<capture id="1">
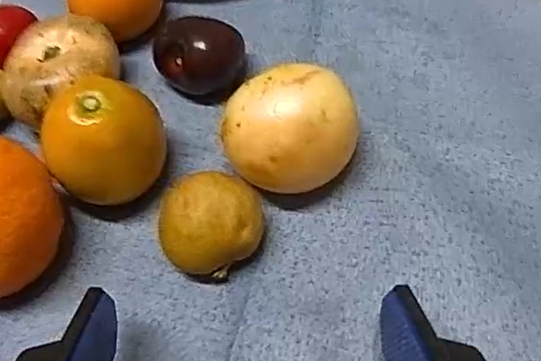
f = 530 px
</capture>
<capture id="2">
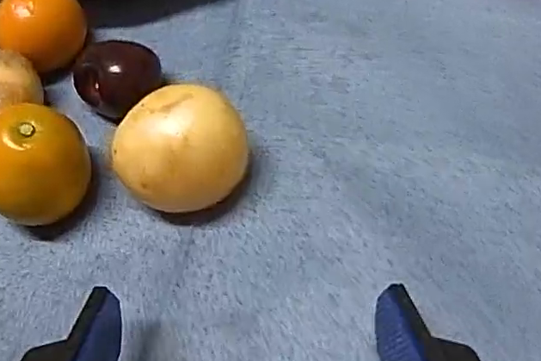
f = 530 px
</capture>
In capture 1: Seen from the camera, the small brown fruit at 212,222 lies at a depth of 13 centimetres.
